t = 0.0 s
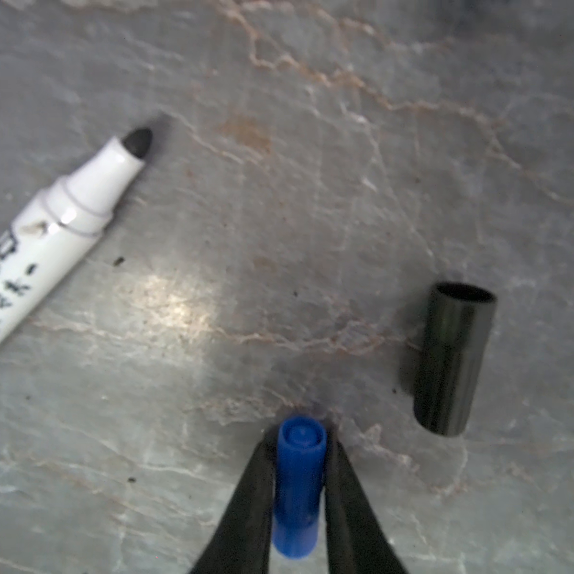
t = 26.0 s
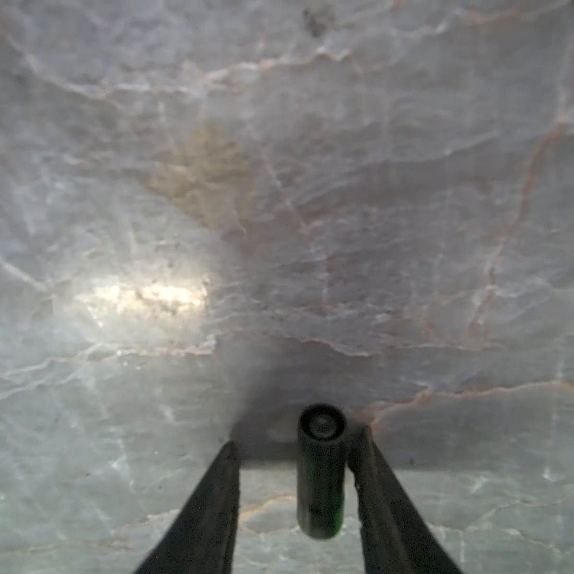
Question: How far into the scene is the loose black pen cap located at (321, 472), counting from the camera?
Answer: 9.0 centimetres

